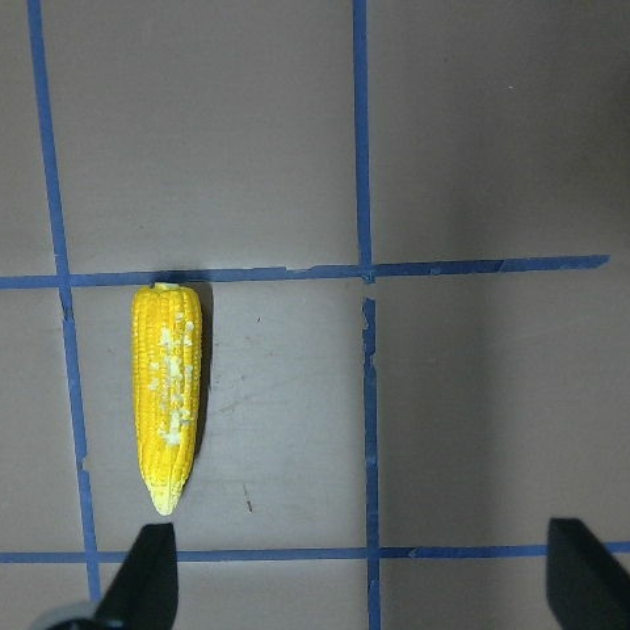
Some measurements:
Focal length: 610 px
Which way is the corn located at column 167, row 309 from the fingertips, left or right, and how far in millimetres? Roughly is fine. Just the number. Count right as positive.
-118
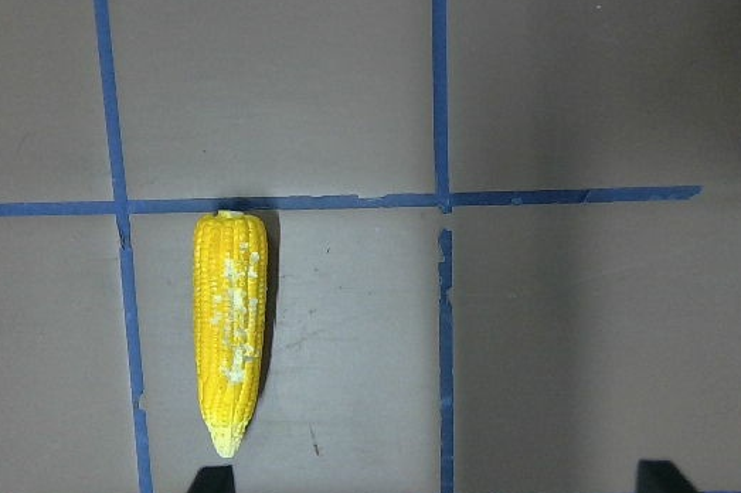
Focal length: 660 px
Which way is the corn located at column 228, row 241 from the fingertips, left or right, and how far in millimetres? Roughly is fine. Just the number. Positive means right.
-118
